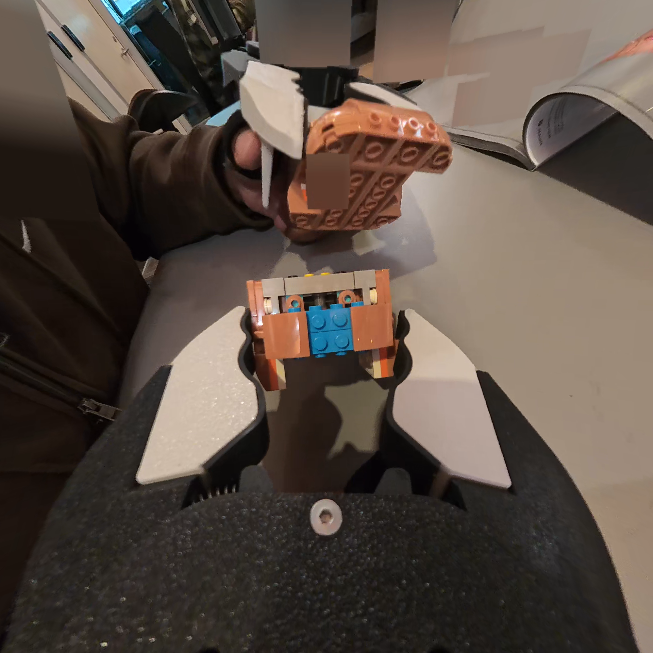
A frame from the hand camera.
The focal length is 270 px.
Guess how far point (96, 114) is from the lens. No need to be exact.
Approx. 89 in.
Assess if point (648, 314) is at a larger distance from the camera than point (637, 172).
No.
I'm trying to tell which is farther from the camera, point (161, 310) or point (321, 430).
Point (161, 310).
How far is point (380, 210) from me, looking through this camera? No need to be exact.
Approx. 6 in.
